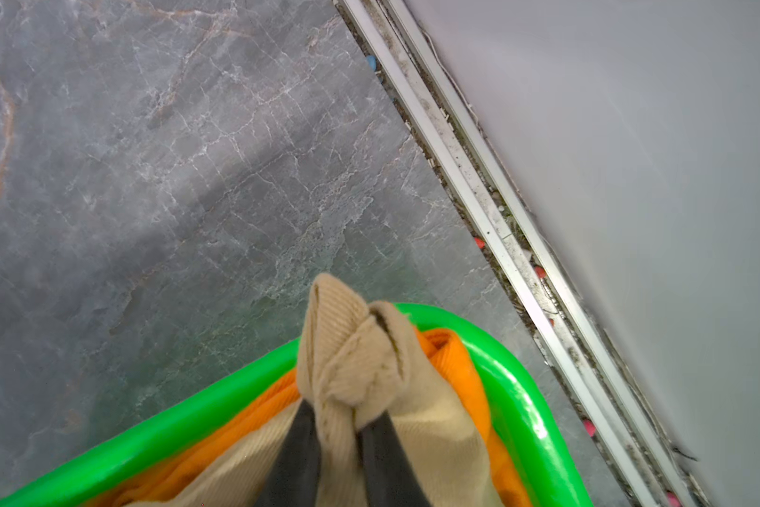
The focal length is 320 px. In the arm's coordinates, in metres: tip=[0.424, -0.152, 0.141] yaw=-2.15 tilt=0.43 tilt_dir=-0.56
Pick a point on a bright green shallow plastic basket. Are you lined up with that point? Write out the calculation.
Bright green shallow plastic basket: at (515, 397)
Spot straight below the gripper: (337, 415)
Offset right in the picture ≈ 0.067 m
Offset up in the picture ≈ -0.007 m (measured parallel to the ground, though from here the point appears above the landing spot)
Picture right, in the arm's axes = (cos(yaw), sin(yaw)) = (cos(-2.15), sin(-2.15)) = (-0.547, -0.837)
Picture up, in the arm's axes = (-sin(yaw), cos(yaw)) = (0.837, -0.547)
Move = offset right · picture right + offset up · picture up = 0.067 · (-0.547, -0.837) + (-0.007) · (0.837, -0.547) = (-0.043, -0.052) m
Target = tip + move = (0.424, -0.152) + (-0.043, -0.052) = (0.381, -0.204) m
Distance to move = √((-0.043)² + (-0.052)²) = 0.067 m
Lined up (within 0.02 m)? 0.067 ≥ 0.02, so no
